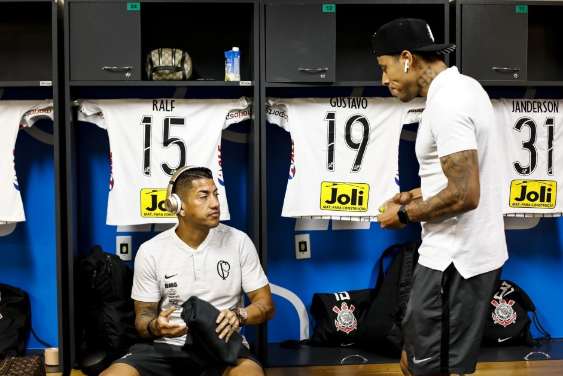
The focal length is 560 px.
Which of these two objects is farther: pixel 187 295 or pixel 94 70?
pixel 94 70

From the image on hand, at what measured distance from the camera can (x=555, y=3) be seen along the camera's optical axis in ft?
10.1

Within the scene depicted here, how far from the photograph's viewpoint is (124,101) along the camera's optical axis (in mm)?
3014

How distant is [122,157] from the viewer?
9.87 feet

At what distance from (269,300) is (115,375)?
679 mm

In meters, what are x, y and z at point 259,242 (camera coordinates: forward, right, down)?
(2.91, -0.11, 0.28)

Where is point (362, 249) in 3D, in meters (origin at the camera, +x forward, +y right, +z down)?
(3.44, 0.50, 0.38)

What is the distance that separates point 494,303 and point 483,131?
1.92 metres

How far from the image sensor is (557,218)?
350 centimetres

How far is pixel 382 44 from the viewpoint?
6.03 feet

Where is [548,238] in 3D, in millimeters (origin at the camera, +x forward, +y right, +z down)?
(3502, 1682, 318)

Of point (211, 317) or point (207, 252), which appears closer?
point (211, 317)

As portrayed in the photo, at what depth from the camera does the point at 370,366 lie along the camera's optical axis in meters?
2.91

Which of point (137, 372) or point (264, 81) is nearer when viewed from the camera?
point (137, 372)

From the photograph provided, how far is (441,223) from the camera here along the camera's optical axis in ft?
5.67

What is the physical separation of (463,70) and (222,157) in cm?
145

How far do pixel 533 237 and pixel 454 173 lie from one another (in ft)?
7.31

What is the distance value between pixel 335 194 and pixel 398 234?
617mm

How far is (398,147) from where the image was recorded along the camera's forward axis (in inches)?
131

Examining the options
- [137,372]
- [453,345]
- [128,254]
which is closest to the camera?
[453,345]

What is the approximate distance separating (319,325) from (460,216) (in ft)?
5.72

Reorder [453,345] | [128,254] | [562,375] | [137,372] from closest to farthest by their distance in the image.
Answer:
1. [453,345]
2. [137,372]
3. [562,375]
4. [128,254]

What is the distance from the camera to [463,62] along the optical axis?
2.94 m
